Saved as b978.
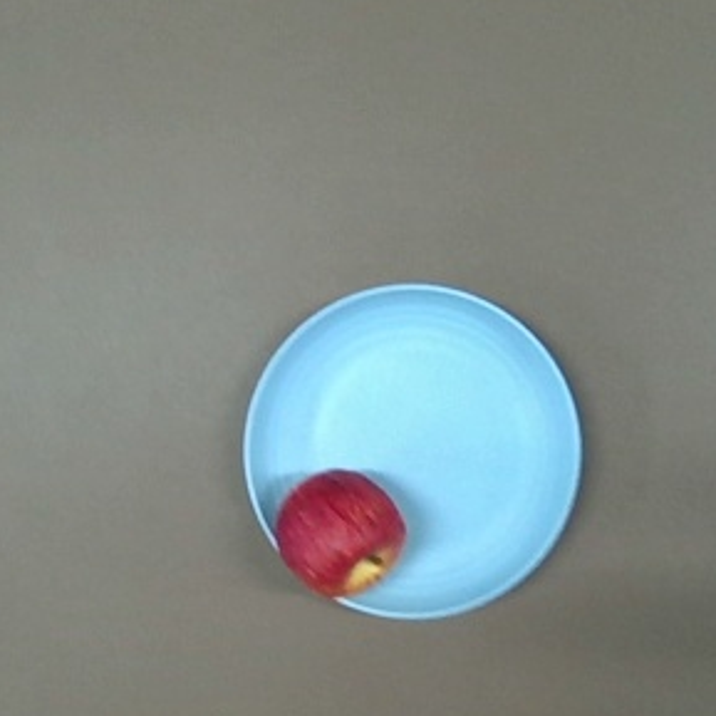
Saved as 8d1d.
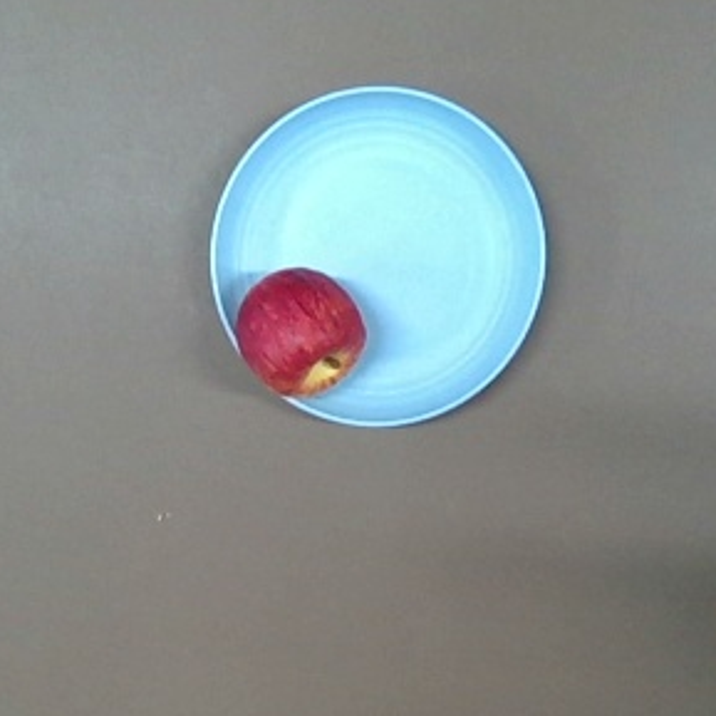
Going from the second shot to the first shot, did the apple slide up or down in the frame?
Down
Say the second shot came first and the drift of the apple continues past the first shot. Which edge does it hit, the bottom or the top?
The bottom
